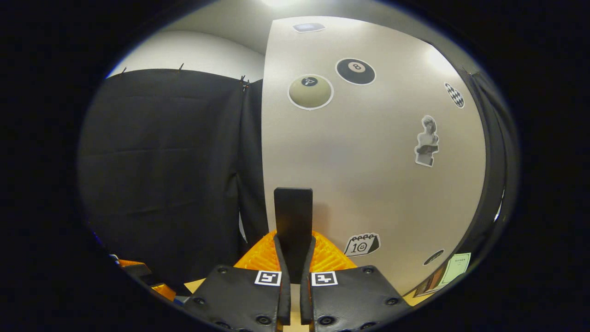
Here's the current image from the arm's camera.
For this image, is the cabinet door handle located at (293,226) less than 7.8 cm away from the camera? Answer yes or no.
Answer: No.
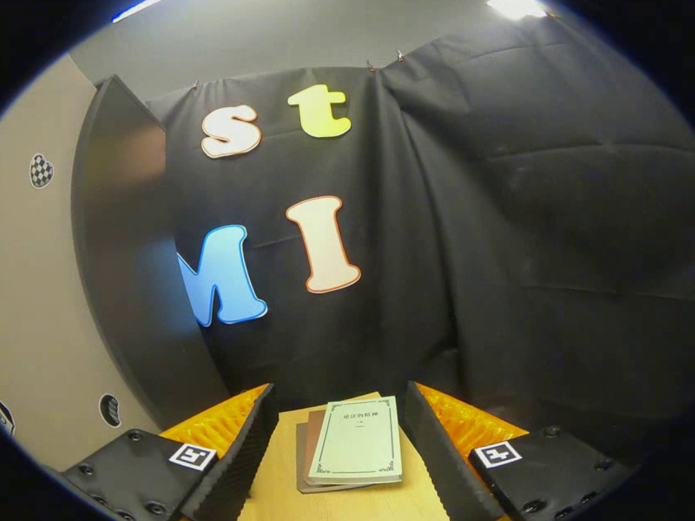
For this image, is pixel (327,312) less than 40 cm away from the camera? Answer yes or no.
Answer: No.
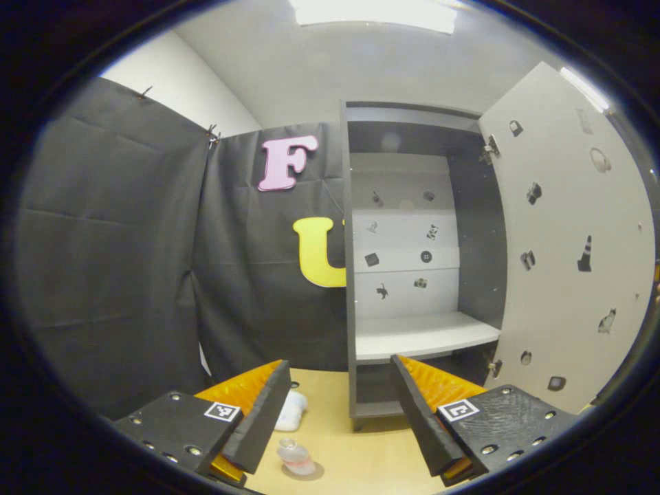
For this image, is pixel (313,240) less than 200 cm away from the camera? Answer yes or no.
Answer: Yes.
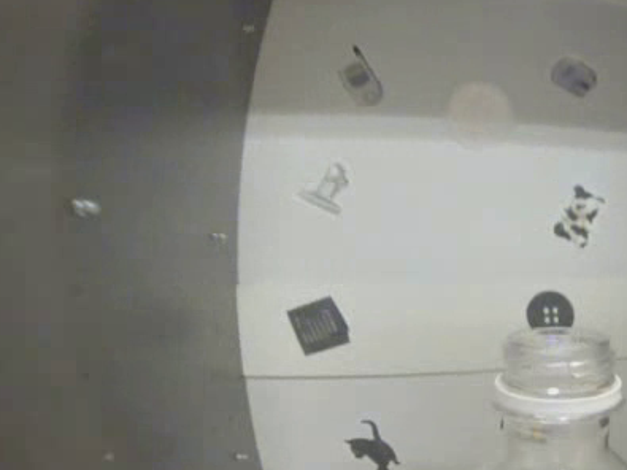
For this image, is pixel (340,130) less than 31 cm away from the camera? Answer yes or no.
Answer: No.
